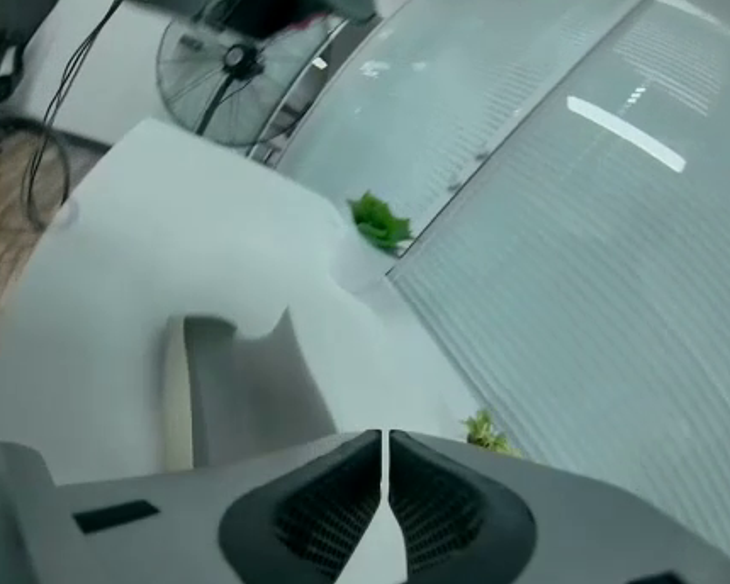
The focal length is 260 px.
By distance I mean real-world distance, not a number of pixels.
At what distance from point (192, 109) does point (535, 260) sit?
84.28 inches

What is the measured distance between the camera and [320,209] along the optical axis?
75.8 centimetres

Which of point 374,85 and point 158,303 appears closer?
point 158,303

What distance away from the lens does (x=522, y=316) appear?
0.427 m

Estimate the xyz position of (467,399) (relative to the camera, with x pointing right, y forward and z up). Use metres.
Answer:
(0.188, 0.428, -0.201)

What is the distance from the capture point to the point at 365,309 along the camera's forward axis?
457mm

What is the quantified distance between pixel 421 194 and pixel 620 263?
0.477 m

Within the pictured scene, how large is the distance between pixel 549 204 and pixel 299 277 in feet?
1.599

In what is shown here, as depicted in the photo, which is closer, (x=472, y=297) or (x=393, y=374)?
(x=393, y=374)

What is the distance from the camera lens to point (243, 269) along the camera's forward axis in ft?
1.105

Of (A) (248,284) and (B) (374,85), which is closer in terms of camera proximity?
(A) (248,284)

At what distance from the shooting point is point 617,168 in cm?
32.6

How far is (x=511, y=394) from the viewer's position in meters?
0.413

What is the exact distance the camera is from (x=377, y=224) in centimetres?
39.6

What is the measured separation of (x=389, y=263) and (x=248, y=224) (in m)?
0.254

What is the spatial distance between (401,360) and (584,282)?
354mm

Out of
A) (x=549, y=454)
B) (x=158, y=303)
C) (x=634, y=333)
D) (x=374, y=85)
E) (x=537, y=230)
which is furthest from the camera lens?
(x=374, y=85)

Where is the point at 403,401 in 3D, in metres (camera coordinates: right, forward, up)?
(0.049, 0.323, -0.147)

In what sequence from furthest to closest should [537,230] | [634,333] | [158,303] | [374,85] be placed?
1. [374,85]
2. [537,230]
3. [634,333]
4. [158,303]

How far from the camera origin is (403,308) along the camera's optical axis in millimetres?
574

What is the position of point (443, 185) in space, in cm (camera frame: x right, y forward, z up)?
(19.1, 59.1, 26.6)

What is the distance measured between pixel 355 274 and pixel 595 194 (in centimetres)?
47.7

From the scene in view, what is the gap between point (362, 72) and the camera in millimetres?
1000
